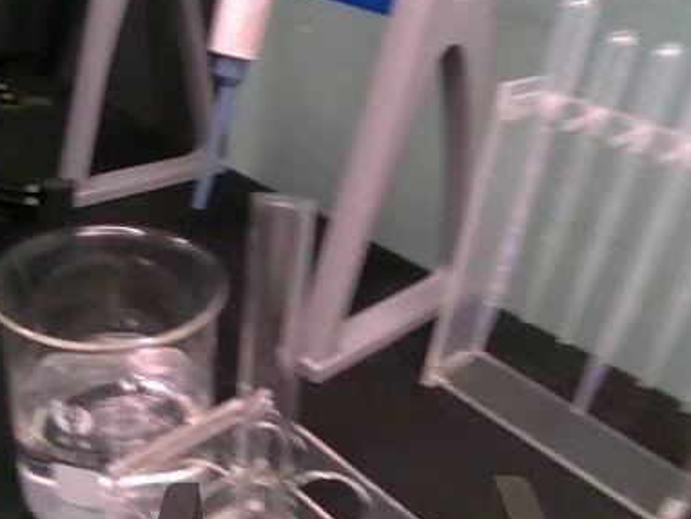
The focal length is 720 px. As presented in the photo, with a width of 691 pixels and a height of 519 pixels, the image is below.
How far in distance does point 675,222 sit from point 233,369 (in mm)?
502

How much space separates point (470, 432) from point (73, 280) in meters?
0.24

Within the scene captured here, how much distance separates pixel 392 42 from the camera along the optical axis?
0.37 meters

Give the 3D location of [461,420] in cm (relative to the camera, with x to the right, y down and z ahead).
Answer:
(6.7, 9.4, 42.2)

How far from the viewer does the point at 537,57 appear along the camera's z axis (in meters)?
0.77

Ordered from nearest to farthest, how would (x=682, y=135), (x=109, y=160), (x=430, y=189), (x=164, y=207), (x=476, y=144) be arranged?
(x=682, y=135) → (x=476, y=144) → (x=164, y=207) → (x=109, y=160) → (x=430, y=189)

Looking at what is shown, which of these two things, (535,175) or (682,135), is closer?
(682,135)

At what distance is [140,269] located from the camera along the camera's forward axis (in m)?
0.33

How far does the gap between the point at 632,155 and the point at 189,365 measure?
0.22 m

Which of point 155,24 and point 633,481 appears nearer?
point 633,481

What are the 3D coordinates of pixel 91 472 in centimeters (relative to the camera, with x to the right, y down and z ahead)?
(-10.2, 8.6, 27.7)

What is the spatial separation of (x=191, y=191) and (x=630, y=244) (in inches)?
18.03

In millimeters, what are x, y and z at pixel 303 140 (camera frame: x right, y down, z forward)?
(-61, -169, 1022)

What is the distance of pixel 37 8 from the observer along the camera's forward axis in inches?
32.71

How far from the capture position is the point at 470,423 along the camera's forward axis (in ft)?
1.38

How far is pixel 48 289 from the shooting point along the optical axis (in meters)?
0.30

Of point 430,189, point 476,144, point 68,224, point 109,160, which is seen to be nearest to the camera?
point 476,144

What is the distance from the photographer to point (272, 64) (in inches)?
39.73

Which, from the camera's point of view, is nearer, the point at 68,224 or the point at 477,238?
the point at 477,238

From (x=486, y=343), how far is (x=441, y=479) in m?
0.13

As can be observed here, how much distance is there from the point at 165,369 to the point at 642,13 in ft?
2.02

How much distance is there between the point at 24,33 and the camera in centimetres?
83.4

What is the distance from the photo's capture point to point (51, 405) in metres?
0.26
